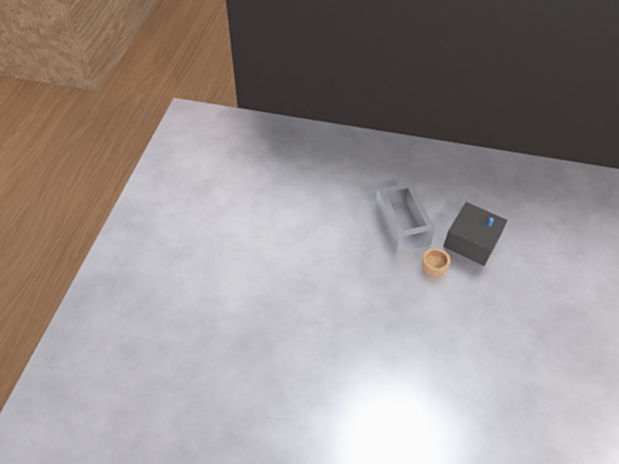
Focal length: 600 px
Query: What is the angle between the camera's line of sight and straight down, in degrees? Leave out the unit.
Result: 37
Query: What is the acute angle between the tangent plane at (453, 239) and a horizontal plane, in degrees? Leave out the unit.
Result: 89
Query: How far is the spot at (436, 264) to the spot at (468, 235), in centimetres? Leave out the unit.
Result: 6
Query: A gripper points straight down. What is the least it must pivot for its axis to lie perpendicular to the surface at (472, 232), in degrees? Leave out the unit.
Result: 0
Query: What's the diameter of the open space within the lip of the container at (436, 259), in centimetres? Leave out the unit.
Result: 3
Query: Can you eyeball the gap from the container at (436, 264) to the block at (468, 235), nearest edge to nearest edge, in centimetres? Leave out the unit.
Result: 2
